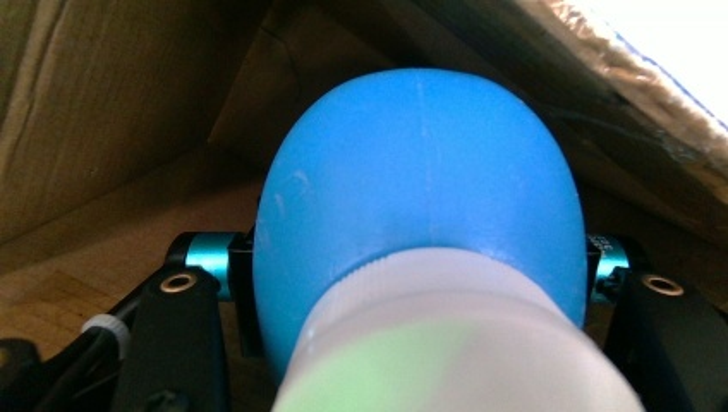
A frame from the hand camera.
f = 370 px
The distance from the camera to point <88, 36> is 0.071 m.
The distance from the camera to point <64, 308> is 0.075 m.
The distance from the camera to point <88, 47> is 0.073 m.
